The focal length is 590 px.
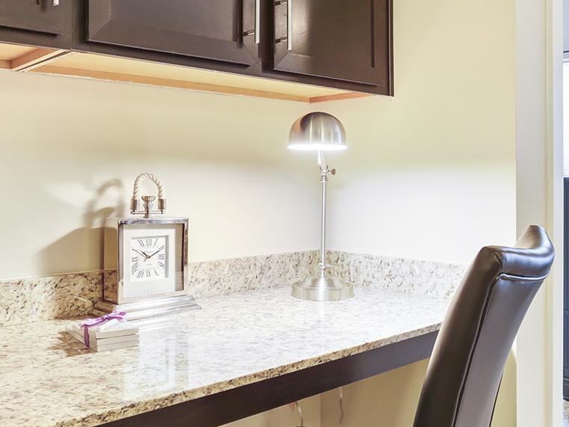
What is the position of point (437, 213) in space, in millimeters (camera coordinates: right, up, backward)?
(471, 1, -1862)

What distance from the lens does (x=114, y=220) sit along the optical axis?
148cm

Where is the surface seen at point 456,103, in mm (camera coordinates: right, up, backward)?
(514, 331, -1797)

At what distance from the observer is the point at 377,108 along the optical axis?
200 cm

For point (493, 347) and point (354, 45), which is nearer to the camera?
point (493, 347)

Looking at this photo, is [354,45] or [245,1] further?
[354,45]

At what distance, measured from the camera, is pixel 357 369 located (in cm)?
135

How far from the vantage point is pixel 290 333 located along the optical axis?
1.40 meters

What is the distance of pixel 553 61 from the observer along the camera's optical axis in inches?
69.1

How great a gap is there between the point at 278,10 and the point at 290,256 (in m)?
0.87

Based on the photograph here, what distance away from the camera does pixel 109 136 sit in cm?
157

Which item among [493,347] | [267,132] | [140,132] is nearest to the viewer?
[493,347]

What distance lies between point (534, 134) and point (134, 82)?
3.73 feet

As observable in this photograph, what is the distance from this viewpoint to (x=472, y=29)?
175 centimetres

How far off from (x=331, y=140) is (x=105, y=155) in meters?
0.63

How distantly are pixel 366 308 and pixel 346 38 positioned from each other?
784mm

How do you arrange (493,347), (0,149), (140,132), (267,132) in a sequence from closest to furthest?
(493,347)
(0,149)
(140,132)
(267,132)

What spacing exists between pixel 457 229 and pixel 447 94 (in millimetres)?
409

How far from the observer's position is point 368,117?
203 centimetres

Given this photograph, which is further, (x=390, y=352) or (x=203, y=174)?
(x=203, y=174)

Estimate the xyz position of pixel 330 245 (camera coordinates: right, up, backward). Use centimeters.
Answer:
(16, -12, -216)

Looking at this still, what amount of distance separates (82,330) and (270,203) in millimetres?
900

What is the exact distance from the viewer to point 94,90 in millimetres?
1527
